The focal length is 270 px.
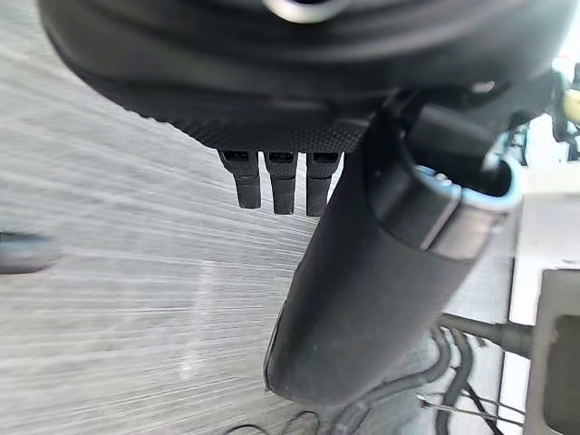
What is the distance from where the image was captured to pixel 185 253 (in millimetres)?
674

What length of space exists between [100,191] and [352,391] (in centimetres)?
65.4

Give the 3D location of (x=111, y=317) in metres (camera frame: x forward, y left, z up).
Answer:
(0.571, 0.408, -0.184)

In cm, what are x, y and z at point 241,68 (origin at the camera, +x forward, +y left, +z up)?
(4.2, 1.0, 2.6)

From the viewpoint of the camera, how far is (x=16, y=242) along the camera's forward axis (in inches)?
17.55

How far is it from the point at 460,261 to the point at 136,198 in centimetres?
68.0

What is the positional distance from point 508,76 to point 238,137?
5.9cm

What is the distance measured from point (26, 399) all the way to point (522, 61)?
77.0cm

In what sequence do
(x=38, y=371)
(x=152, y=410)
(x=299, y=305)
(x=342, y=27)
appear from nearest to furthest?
(x=342, y=27)
(x=299, y=305)
(x=38, y=371)
(x=152, y=410)

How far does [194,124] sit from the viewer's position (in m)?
0.07

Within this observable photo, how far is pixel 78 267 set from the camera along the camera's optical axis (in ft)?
1.73

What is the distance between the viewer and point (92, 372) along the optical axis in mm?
550

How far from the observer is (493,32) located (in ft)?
0.12

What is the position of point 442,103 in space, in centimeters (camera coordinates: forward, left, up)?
(4.4, -2.3, 2.1)

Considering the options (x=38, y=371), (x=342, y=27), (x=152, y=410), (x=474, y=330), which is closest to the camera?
(x=342, y=27)

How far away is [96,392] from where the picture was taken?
0.56 m

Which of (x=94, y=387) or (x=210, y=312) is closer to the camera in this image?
(x=94, y=387)

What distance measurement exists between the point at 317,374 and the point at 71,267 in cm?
64.5

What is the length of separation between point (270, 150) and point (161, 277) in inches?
25.91

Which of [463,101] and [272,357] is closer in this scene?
[463,101]

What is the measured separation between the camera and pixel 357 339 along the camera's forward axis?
5.7 centimetres

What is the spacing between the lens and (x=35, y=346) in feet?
1.60
